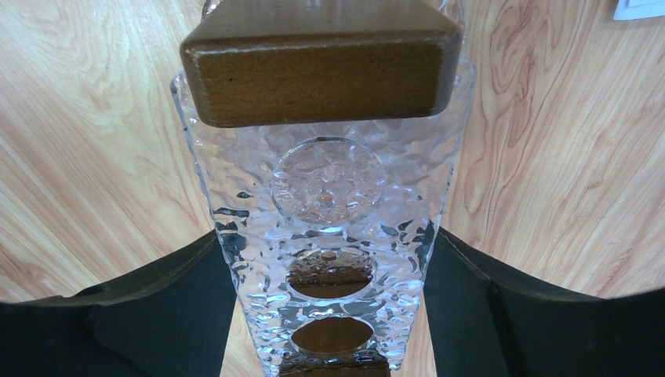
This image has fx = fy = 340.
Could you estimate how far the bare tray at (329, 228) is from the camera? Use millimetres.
99 mm.

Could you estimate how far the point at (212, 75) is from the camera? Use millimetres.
66 mm.

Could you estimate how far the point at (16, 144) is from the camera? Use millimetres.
160 mm.

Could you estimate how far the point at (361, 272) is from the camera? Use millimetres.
113 mm.

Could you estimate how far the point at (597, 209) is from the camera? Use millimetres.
233 mm.

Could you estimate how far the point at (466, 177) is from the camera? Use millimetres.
202 mm.

